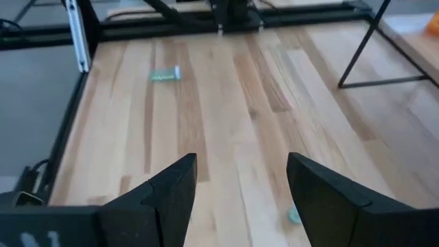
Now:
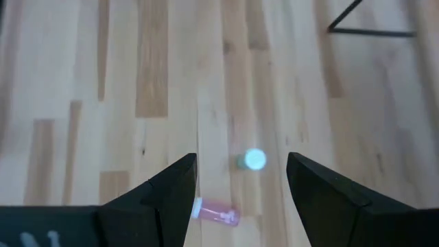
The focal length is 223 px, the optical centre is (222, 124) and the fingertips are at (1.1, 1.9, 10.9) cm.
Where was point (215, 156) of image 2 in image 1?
[264, 214]
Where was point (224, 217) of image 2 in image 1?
out of view
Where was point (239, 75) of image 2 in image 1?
[269, 134]
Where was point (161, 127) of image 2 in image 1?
[206, 192]
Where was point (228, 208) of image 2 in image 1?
out of view
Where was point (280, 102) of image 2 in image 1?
[315, 152]
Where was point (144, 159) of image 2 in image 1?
[192, 225]
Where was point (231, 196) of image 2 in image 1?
out of view
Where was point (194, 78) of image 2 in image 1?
[229, 143]
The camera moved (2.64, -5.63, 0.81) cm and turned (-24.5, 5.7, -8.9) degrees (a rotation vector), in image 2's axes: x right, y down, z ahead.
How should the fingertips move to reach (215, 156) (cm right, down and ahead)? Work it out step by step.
Match in image 1: (264, 214)
Lens distortion: small
Corrected for the turn = (264, 214) rotated by (24.5, -5.7, 8.9) degrees = (233, 117)
Parallax in y = 117 - 156 = -39 px
Pixels from centre = 117 - 124 = -7 px
Depth = (focal length * move down - pixels from centre * move ahead) / parallax = (223 * (-5.63) - (-7) * 0.81) / (-39) = (-1255.49 - (-5.67)) / (-39) = -1249.82 / (-39) = 32.0 cm
Right of the camera = (x - centre x) * depth / focal length = (215 - 222) * 32.0 / 223 = -1.0 cm
Down from the camera = (y - centre y) * depth / focal length = (156 - 124) * 32.0 / 223 = 4.6 cm
Offset = (right, down, depth) - fingertips = (-1.0, 4.6, 32.0) - (1.1, 1.9, 10.9) = (-2.1, 2.7, 21.1) cm
Between the fingers? no
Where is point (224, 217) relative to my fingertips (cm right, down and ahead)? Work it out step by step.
Match in image 1: out of view, so can't triangulate
Depth: about 29.7 cm
Right of the camera = (x - centre x) * depth / focal length = (224 - 222) * 29.7 / 223 = 0.3 cm
Down from the camera = (y - centre y) * depth / focal length = (217 - 124) * 29.7 / 223 = 12.4 cm
Offset = (right, down, depth) - fingertips = (0.3, 12.4, 29.7) - (1.1, 1.9, 10.9) = (-0.8, 10.5, 18.8) cm
Between the fingers? no
